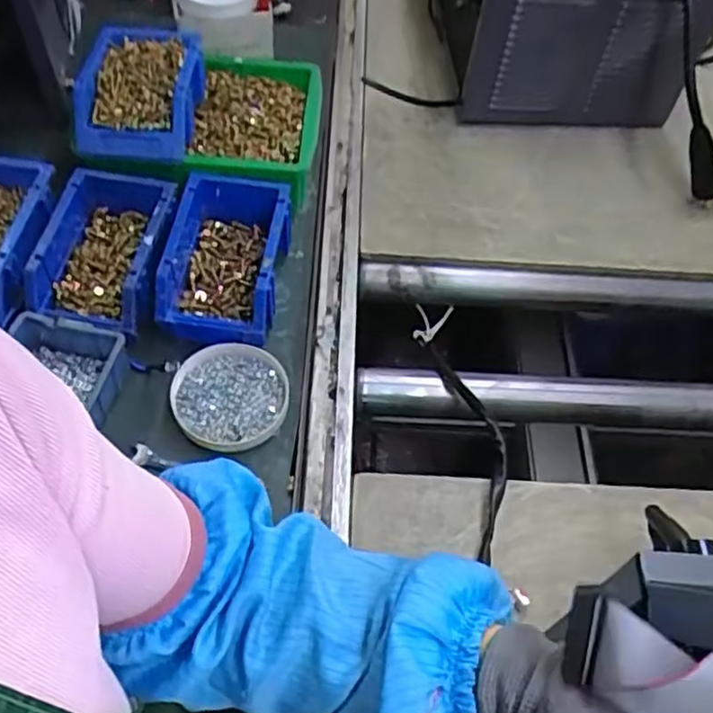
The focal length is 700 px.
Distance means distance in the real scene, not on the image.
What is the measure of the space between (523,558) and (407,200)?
445 millimetres

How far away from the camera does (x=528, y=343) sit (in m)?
1.11

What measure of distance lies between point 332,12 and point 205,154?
0.46 m

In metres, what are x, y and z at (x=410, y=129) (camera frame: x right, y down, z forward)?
(0.071, -0.299, 0.934)

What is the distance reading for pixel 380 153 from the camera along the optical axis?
2.798 ft

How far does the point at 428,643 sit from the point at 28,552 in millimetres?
172

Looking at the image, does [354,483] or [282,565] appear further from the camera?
[354,483]

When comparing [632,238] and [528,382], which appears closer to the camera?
[528,382]

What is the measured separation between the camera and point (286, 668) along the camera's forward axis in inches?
13.05

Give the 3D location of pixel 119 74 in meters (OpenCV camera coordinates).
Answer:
(-0.239, -0.283, 0.704)

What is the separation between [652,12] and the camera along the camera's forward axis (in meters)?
0.83

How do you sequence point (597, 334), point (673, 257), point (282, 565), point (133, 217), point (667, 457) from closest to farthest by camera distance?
point (282, 565), point (133, 217), point (673, 257), point (667, 457), point (597, 334)

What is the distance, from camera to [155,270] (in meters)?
0.61

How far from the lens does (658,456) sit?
102.8 centimetres

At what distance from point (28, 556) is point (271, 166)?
534 mm

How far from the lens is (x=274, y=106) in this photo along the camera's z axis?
30.58 inches

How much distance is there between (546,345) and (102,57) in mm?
748

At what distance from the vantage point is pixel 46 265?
2.089 feet

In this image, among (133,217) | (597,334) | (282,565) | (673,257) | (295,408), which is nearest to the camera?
(282,565)

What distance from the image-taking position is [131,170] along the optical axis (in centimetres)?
67.3

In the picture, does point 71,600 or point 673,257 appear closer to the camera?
point 71,600

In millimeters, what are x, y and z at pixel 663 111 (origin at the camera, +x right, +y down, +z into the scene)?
(433, -345, 1006)

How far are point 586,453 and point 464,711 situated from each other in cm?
67.8
